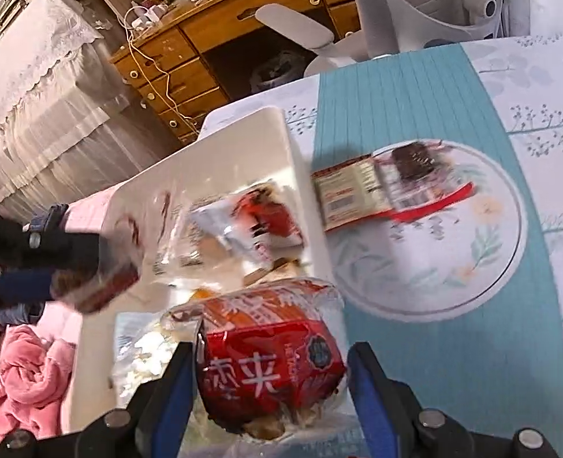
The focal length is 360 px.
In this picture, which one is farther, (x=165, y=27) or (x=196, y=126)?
(x=196, y=126)

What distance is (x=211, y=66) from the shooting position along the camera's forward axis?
1.261m

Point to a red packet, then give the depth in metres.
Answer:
(265,368), 0.094 metres

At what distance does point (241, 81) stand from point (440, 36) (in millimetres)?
1097

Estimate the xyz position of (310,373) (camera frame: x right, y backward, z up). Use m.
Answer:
(0.008, -0.095, -0.041)

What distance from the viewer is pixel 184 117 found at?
4.718 feet

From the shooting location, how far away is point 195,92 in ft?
4.362

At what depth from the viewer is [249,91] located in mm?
1522

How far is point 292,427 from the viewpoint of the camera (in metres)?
0.092

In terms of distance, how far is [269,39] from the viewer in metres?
1.538

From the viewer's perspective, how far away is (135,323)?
1.050 feet

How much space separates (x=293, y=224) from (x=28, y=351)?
69.8 centimetres

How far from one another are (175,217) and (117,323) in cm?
13.8

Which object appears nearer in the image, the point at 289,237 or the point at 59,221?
the point at 289,237

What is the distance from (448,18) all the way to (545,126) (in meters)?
0.385

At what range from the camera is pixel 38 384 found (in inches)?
22.11

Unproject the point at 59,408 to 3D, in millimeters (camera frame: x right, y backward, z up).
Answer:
(-458, -551, -358)

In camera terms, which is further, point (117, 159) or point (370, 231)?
point (117, 159)

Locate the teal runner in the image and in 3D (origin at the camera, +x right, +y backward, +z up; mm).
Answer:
[446,322], at (131, -251, -72)
